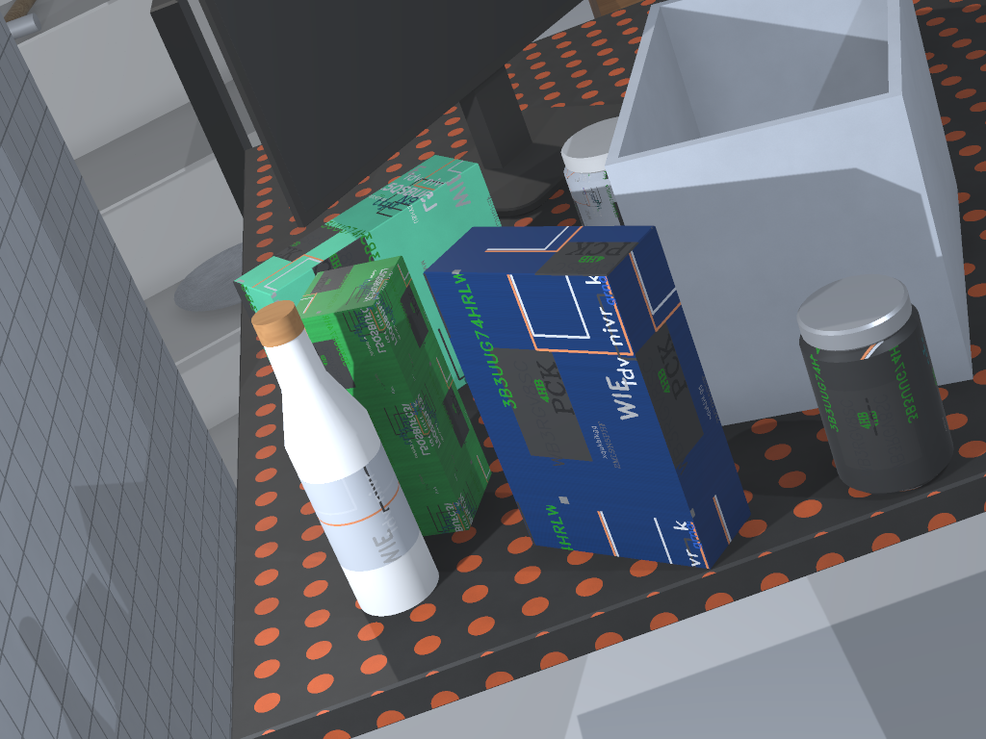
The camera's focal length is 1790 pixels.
Q: Tell me how far into the scene the bottle at 346,472 sits, measured from the camera. (in cm) No need to be exact. Spell it out.
A: one hundred eighteen centimetres
Q: What's the depth to the jar at 874,384? (in cm) No need to be exact. Spell it out.
A: one hundred eleven centimetres
Q: The box at 591,390 or point 35,133: which one is farther away from the camera?
A: point 35,133
